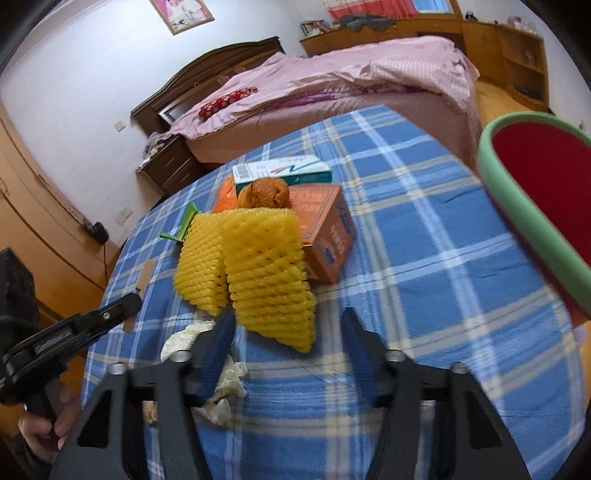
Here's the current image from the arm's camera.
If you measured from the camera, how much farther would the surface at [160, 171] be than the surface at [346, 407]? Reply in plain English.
Just about 1408 mm.

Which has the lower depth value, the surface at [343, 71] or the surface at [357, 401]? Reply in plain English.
It's the surface at [357, 401].

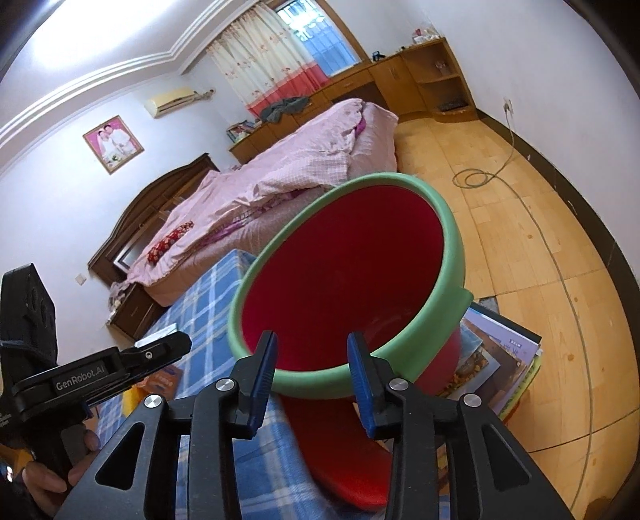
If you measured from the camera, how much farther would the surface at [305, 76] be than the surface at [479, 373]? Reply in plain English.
Just about 2161 mm.

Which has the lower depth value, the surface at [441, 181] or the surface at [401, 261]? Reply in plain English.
It's the surface at [401, 261].

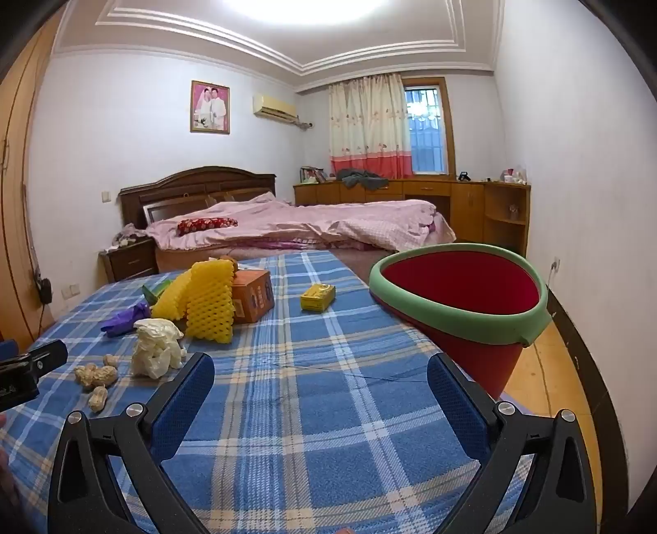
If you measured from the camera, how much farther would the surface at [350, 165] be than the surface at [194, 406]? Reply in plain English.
Just about 3412 mm.

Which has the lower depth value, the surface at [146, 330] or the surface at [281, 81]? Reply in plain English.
It's the surface at [146, 330].

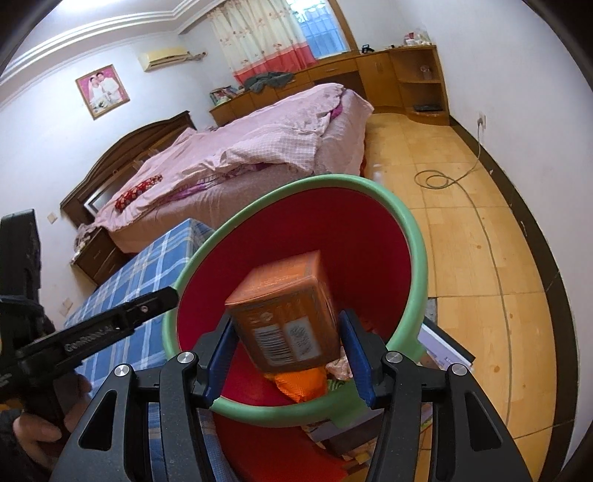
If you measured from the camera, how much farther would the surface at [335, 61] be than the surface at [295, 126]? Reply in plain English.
Just about 1180 mm.

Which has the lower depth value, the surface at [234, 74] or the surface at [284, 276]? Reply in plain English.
It's the surface at [284, 276].

